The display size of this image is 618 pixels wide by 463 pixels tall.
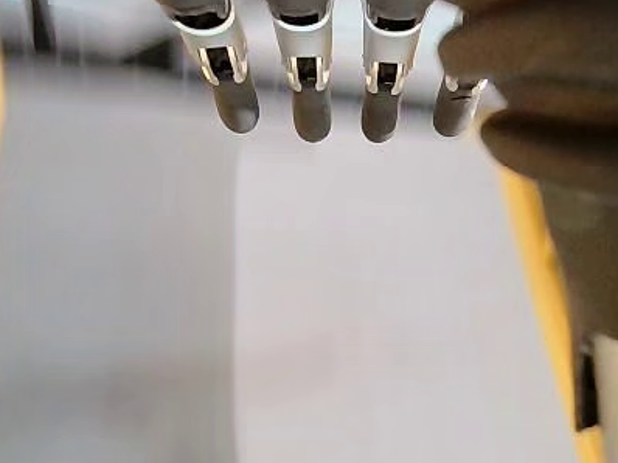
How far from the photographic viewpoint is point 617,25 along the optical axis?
0.147 feet

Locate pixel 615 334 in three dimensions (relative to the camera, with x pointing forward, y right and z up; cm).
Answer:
(5.9, 4.0, -1.4)

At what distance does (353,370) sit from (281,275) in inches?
5.64

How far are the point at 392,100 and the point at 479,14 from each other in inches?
3.90

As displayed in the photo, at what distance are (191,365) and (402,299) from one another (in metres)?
0.266

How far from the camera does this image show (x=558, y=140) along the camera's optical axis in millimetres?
56

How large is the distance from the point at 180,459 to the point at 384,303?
28.0cm

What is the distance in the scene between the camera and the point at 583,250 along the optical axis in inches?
2.33

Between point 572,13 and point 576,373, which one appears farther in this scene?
point 576,373

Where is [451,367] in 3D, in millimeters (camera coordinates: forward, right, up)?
(588, 181, -171)

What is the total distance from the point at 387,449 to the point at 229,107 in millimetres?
485

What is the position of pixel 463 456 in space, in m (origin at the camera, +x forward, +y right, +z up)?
(0.553, 0.184, -0.264)

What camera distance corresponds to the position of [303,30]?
0.144 metres

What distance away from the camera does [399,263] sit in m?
0.627

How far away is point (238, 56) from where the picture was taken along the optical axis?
0.147 m

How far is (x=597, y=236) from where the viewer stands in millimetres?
57

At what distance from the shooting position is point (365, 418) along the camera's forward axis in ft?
1.805

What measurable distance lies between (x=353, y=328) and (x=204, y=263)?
0.198 m

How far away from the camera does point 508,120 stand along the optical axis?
66mm
